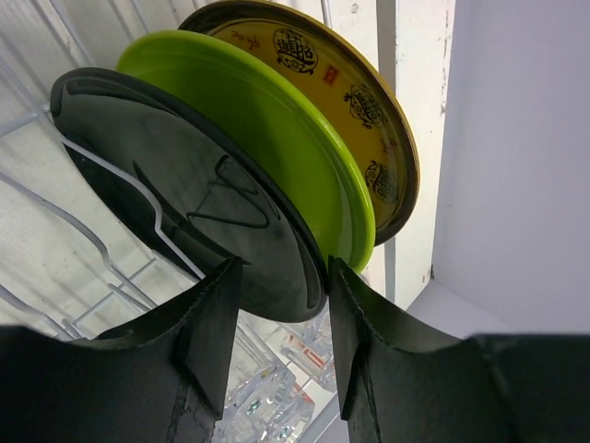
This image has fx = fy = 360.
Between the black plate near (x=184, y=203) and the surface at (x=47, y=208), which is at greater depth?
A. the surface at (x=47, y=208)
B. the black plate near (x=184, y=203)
A

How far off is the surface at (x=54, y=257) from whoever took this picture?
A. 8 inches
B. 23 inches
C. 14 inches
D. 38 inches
A

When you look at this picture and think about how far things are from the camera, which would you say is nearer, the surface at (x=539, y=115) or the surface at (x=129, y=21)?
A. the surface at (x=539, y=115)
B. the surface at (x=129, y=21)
B

